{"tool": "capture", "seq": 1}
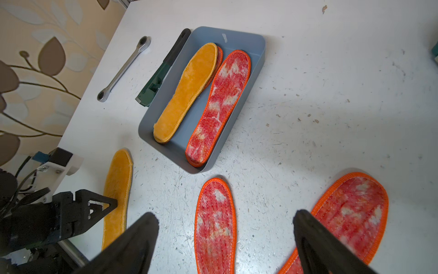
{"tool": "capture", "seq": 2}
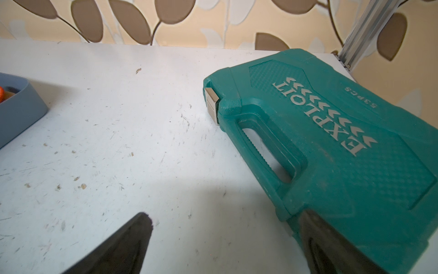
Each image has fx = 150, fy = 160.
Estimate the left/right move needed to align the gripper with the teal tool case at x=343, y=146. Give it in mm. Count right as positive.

114

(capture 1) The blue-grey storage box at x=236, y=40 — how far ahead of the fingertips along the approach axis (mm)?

314

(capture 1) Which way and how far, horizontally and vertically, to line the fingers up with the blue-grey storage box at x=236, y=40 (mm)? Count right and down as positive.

(27, -108)

